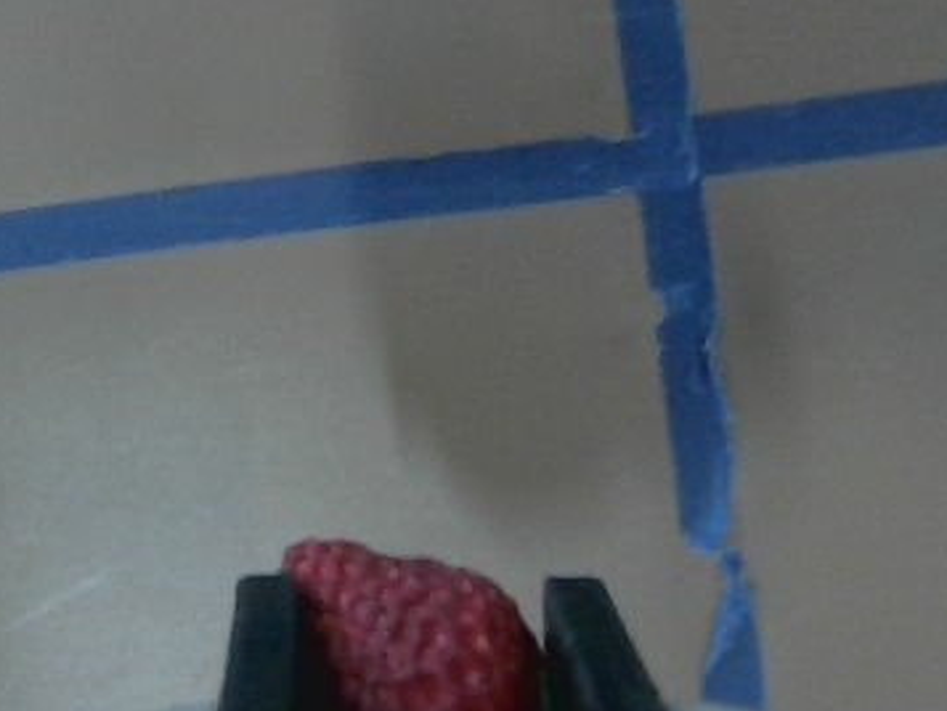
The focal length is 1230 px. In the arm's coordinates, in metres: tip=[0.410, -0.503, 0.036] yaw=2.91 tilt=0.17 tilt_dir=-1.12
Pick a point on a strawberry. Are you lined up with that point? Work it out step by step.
Strawberry: at (417, 685)
Where the gripper would land: (421, 654)
Gap right in the image ≈ 0.001 m
Gap up in the image ≈ 0.002 m
Image right, in the arm's axes = (cos(yaw), sin(yaw)) = (cos(2.91), sin(2.91)) = (-0.973, 0.230)
Image up, in the arm's axes = (-sin(yaw), cos(yaw)) = (-0.230, -0.973)
Move = gap right × image right + gap up × image up = 0.001 × (-0.973, 0.230) + 0.002 × (-0.230, -0.973) = (-0.001, -0.002) m
Target = tip + move = (0.410, -0.503) + (-0.001, -0.002) = (0.409, -0.505) m
Length of the move = √((-0.001)² + (-0.002)²) = 0.002 m
Lined up (within 0.02 m)? 0.002 < 0.02, so yes
